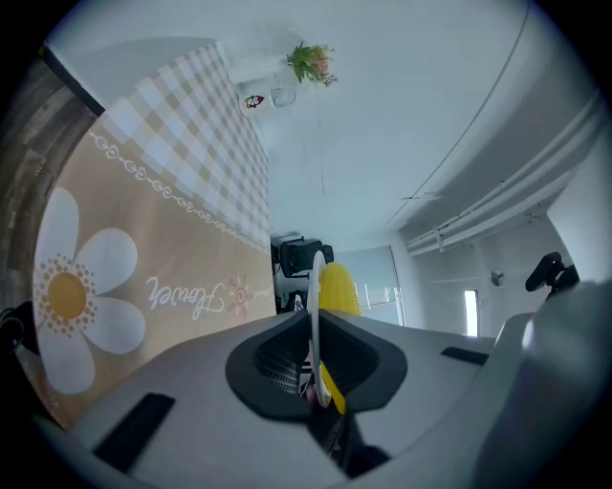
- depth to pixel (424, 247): 2.12 meters
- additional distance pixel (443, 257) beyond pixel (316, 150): 1.53 meters
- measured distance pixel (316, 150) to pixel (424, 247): 2.44 meters
